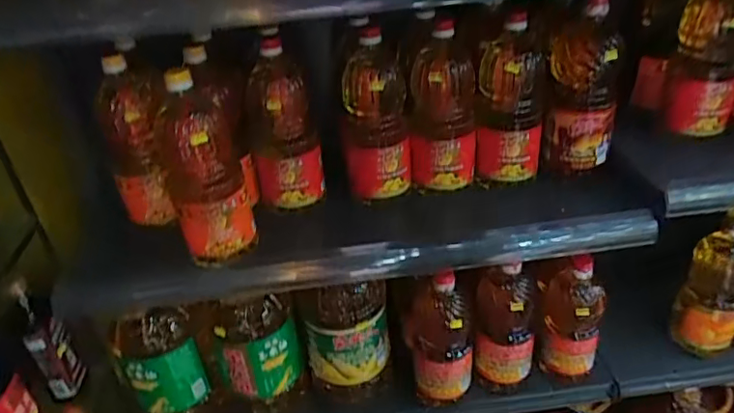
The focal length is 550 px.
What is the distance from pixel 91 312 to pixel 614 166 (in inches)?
32.75

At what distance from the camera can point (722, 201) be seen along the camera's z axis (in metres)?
0.777

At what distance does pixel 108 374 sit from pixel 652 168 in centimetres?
94.5

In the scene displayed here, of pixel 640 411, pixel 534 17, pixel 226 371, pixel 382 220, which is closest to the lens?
pixel 534 17

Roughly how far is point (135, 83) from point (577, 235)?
684 millimetres

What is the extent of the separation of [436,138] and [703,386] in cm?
72.4

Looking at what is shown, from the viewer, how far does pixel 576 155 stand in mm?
838

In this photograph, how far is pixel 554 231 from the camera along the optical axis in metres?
0.797

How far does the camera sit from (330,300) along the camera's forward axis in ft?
2.872

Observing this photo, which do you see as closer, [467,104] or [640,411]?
[467,104]

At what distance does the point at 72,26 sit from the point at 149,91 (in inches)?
4.98

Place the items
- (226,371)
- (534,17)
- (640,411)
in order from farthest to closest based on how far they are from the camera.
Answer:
1. (640,411)
2. (226,371)
3. (534,17)

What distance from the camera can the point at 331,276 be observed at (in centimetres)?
81.5

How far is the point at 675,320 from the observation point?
1.069 metres

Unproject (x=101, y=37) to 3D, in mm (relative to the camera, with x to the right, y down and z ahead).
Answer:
(-375, -240, 775)

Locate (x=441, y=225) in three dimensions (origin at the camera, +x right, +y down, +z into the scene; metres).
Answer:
(0.118, 0.030, 0.860)

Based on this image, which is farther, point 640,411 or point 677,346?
point 640,411

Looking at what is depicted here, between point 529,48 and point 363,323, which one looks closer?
point 529,48

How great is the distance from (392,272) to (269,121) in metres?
0.318

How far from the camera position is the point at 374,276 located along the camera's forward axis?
2.694ft

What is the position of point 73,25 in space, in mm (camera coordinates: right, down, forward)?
(-401, -248, 750)

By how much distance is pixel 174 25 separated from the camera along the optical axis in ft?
2.565

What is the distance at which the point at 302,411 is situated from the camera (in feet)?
3.321
